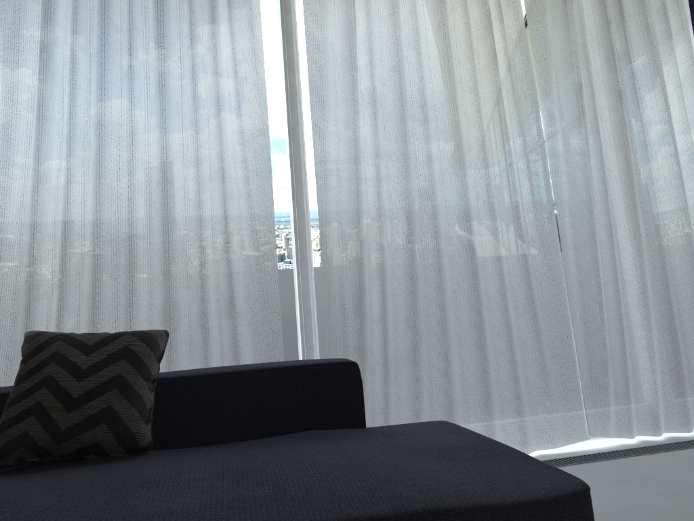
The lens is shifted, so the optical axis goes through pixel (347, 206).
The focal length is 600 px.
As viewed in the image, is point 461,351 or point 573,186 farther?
point 573,186

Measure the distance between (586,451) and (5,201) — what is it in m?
2.60

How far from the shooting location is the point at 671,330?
9.07 ft

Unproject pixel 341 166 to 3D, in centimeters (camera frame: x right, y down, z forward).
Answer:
(-3, -18, 266)

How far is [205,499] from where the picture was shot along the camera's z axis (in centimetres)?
109

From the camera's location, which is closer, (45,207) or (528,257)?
(45,207)

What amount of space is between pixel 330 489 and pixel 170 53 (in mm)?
2060

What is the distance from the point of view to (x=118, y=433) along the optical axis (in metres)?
1.51

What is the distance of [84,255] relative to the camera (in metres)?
2.43

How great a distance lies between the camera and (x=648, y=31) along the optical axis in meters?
3.04

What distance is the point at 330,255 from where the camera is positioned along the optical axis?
8.35 feet

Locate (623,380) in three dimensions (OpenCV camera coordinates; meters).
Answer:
(1.24, 0.78, 2.68)

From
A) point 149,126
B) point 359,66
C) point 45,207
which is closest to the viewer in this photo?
point 45,207

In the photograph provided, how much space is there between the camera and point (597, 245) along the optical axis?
274 cm

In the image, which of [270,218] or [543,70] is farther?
[543,70]

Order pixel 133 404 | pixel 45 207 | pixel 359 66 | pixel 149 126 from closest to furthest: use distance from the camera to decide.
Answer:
pixel 133 404 < pixel 45 207 < pixel 149 126 < pixel 359 66

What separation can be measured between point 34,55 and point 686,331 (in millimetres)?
3196

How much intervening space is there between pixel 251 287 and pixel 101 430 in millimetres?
1056

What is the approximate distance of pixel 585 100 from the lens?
296 cm

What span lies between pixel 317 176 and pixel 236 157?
0.37 metres

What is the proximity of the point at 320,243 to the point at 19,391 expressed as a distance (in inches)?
56.6

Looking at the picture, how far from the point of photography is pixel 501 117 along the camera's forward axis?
278 centimetres

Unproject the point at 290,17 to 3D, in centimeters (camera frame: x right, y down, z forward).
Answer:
(-27, -90, 286)
